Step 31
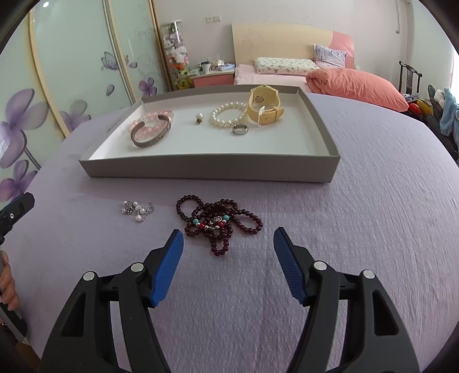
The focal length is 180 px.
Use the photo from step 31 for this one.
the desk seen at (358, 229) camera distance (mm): 124
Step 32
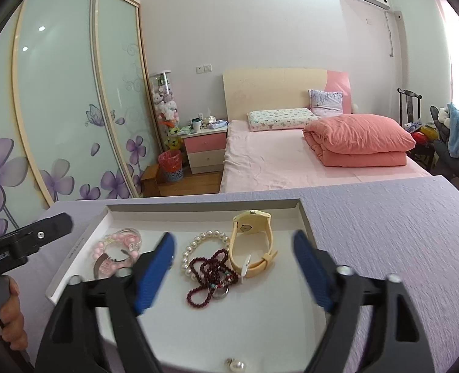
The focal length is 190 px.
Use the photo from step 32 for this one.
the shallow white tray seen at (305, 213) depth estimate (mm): 213
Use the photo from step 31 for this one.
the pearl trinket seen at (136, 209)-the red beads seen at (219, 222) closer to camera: red beads
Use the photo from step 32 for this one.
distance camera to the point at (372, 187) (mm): 283
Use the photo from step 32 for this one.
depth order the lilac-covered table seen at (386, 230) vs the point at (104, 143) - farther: point at (104, 143)
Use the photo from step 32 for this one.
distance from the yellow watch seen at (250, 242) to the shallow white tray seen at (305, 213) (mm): 77
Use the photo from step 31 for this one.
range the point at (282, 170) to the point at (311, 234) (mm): 61
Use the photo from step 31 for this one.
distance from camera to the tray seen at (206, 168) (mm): 165
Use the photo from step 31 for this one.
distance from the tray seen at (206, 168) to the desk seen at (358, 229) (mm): 153
